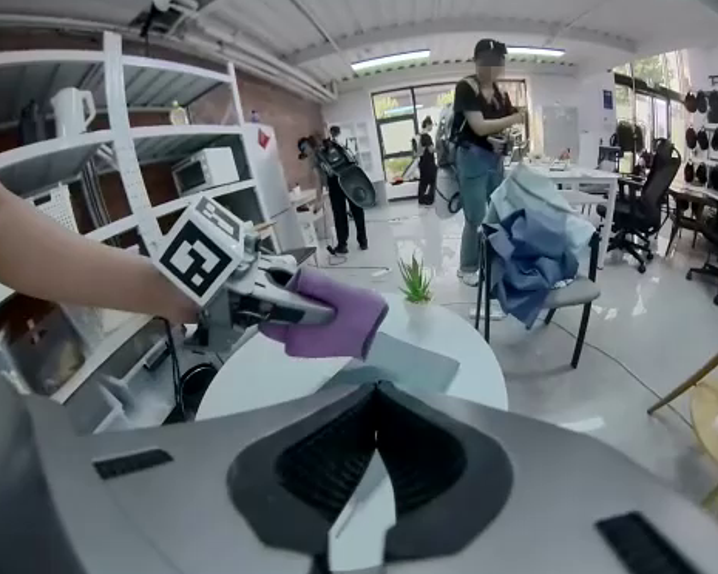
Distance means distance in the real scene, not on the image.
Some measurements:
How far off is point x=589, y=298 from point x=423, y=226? 8.9 feet
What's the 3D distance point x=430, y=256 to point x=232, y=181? 6.1 feet
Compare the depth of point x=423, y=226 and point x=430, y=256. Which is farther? point x=423, y=226
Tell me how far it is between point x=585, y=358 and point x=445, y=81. 17.0 feet
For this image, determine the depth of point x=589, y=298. 2.1 feet
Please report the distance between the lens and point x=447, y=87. 11.5 feet
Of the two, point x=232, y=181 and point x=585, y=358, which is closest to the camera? point x=585, y=358
